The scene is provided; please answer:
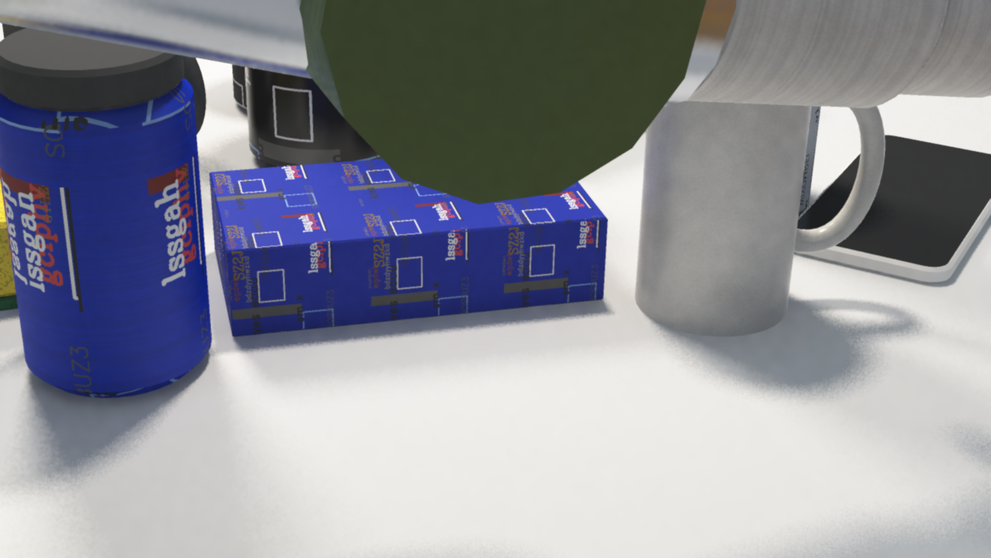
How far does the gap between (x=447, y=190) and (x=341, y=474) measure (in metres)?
0.172

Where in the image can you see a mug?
(735, 212)

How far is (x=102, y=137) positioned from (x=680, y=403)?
23.4 centimetres

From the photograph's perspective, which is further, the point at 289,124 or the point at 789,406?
the point at 289,124

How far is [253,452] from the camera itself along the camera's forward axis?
0.533 m

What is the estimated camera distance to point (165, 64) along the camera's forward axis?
1.718 feet

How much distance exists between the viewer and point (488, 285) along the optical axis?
0.628 metres

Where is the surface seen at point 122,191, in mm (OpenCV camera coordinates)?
(-131, -31, 524)

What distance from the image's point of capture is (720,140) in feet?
1.903

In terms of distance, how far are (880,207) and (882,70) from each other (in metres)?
0.285

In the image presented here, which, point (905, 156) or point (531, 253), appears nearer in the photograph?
point (531, 253)

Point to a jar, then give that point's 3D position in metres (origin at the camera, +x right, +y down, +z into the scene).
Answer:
[102,212], at (-0.138, -0.023, 0.525)

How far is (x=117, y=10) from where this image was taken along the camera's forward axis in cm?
36.1

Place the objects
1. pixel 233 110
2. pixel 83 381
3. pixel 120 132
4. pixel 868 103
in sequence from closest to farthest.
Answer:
pixel 868 103, pixel 120 132, pixel 83 381, pixel 233 110

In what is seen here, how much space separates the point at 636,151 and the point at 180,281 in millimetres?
324

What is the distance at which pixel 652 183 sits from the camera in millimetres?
609

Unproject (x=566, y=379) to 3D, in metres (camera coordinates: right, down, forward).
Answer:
(0.028, 0.039, 0.584)

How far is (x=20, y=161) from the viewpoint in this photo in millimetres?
521

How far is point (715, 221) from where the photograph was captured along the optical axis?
0.595 meters
